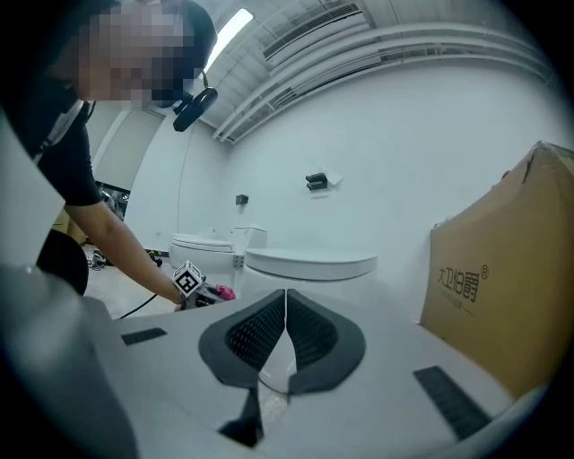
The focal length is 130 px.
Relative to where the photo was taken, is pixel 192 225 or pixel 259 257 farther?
pixel 192 225

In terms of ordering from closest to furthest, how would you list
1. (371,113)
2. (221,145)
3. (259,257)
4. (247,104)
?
(259,257), (371,113), (247,104), (221,145)

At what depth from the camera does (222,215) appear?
85.71 inches

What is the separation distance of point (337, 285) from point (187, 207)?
2607mm

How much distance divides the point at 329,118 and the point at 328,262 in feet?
4.97

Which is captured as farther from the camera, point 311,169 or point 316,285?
point 311,169

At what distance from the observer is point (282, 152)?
1501mm

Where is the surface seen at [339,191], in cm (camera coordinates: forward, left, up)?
(99.3, -40.0, 26.9)

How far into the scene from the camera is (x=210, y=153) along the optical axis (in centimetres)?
231.0

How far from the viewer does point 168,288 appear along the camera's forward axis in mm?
288

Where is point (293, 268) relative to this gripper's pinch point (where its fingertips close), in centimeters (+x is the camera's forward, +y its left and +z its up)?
(16.6, -1.9, -3.5)

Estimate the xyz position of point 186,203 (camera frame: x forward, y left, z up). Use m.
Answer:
(2.029, 1.778, 0.388)

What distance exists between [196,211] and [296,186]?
6.380 feet

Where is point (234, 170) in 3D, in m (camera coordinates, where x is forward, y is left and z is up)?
(2.234, 0.953, 0.992)

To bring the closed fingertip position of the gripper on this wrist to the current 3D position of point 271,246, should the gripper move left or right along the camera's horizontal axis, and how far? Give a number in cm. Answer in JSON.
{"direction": "left", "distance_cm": 15.8}

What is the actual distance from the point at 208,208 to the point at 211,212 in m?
0.10

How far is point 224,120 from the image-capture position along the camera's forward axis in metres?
2.25

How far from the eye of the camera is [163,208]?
174.6cm

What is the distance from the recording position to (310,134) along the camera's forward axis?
1273 millimetres

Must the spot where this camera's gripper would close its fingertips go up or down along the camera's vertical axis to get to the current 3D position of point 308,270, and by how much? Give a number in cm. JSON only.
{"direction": "down", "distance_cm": 3.9}

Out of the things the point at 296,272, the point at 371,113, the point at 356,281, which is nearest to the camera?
the point at 296,272

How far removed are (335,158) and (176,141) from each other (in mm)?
2721

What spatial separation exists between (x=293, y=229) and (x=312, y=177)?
19.05 inches

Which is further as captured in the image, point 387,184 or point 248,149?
point 248,149

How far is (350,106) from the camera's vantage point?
3.349ft

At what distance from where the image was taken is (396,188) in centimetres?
73.0

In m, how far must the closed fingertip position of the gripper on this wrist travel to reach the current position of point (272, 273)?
0.19
